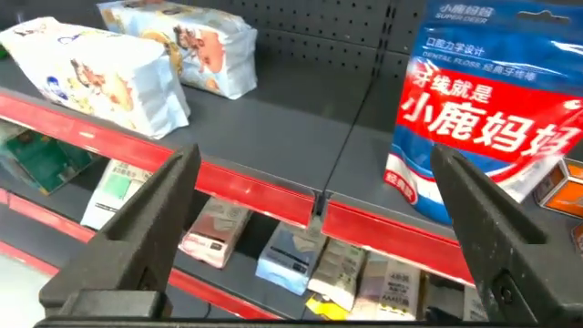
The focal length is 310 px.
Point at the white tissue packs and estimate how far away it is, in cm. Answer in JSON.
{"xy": [100, 77], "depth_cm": 33.8}
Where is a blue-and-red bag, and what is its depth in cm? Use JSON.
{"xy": [493, 108], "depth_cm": 24.9}
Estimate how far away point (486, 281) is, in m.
0.091
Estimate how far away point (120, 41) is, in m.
0.347
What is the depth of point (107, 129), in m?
0.413
